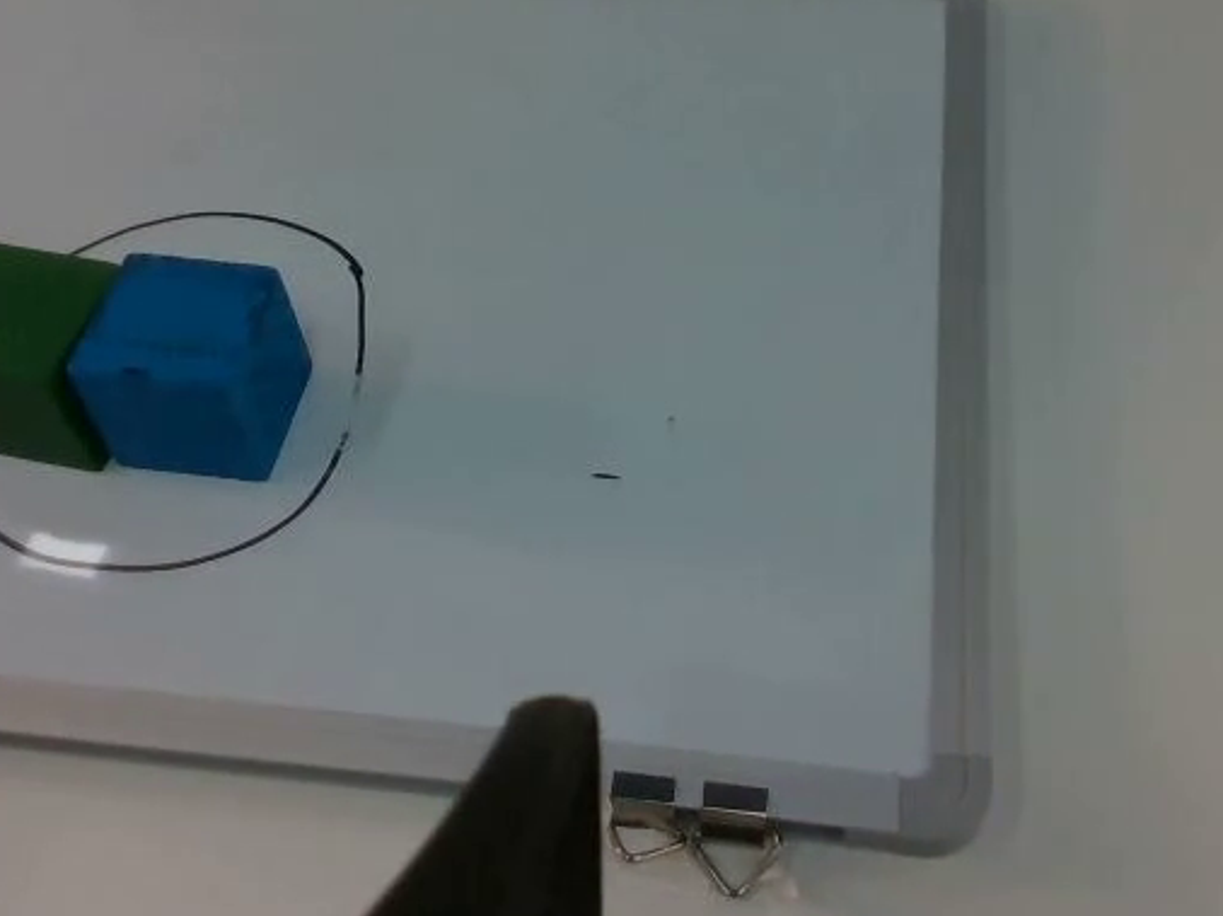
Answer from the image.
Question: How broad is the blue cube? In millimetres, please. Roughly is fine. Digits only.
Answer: 73

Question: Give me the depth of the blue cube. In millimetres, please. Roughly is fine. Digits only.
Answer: 428

